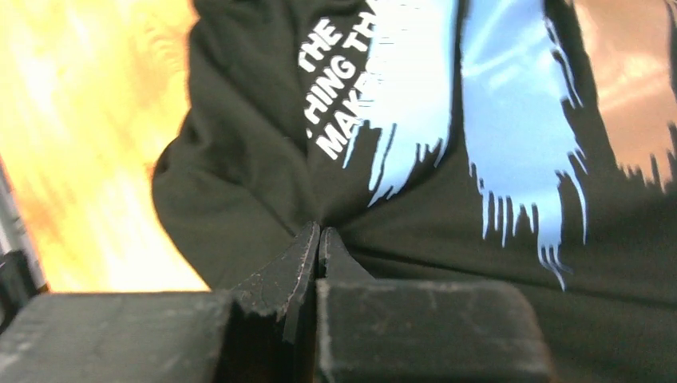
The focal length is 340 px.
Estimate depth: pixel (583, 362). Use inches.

5.7 inches

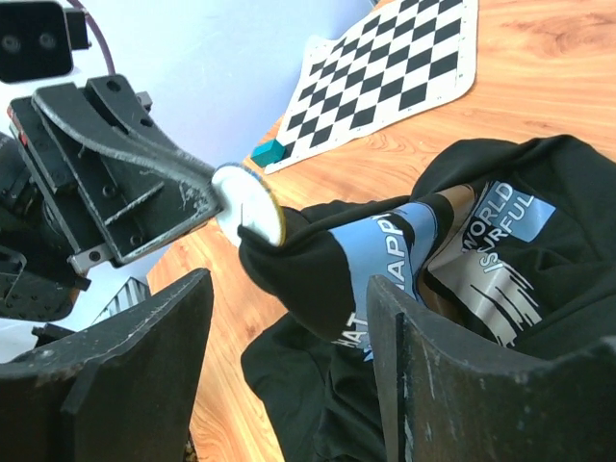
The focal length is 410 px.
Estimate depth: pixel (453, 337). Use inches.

3.3 inches

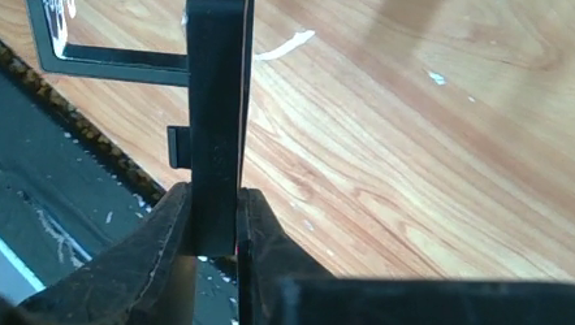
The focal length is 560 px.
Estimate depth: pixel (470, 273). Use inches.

9.6 inches

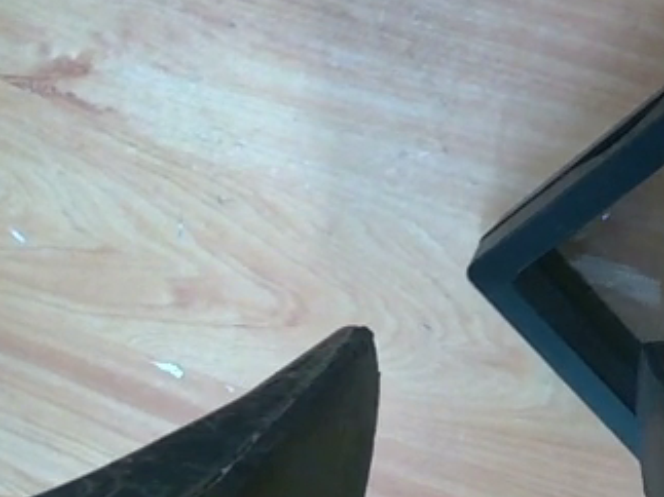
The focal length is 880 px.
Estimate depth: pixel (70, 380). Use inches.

9.5 inches

